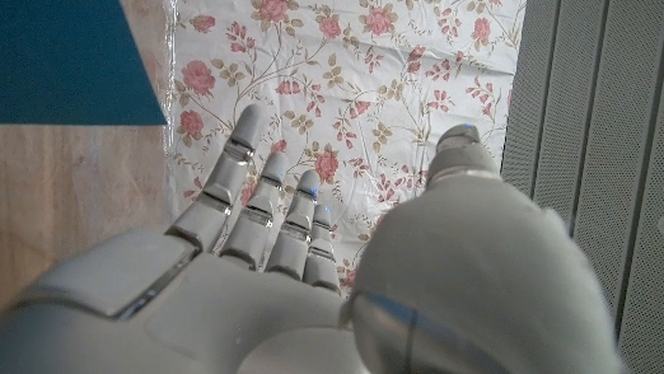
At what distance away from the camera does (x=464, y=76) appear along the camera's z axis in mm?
784

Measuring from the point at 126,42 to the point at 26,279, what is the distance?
246 mm

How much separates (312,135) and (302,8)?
0.831 ft

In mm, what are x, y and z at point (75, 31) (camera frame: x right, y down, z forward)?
(-82, -46, 86)

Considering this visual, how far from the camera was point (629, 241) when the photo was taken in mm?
1133

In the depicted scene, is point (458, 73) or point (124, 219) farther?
point (458, 73)

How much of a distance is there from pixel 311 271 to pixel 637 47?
1621 mm

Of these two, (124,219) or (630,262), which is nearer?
(124,219)

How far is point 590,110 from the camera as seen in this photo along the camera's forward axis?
51.03 inches

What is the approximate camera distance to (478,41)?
77.6 cm

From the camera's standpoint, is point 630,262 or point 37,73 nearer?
point 37,73

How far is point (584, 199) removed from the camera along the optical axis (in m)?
1.285

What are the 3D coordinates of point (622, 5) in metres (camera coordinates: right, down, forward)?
(1.106, -0.637, 1.233)

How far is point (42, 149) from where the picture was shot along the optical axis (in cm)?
22.7

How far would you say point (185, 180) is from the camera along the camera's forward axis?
60.4 cm

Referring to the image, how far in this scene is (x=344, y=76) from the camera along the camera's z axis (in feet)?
2.286

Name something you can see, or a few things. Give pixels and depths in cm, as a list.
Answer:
- blue box (10, 43): 8.4 cm

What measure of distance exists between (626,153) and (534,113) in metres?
0.430
